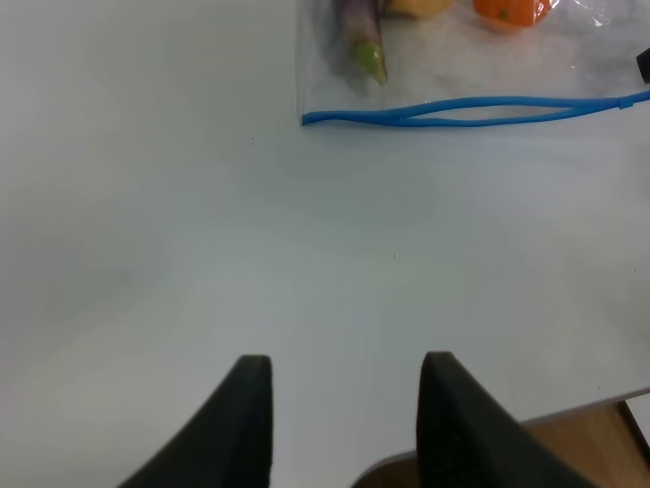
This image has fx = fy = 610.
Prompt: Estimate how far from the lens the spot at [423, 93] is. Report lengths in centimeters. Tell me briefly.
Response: Roughly 47.9cm from the viewpoint.

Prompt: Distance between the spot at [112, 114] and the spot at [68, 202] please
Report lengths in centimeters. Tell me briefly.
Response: About 7.9cm apart.

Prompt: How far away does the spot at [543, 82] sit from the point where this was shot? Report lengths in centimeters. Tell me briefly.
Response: It's about 50.3cm away.

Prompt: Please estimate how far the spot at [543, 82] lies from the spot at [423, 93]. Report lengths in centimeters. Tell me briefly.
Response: Just about 10.4cm.

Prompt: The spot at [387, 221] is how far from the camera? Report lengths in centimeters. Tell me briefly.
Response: Estimated at 41.2cm.

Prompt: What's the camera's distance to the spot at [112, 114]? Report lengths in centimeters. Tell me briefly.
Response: 43.8cm, roughly.

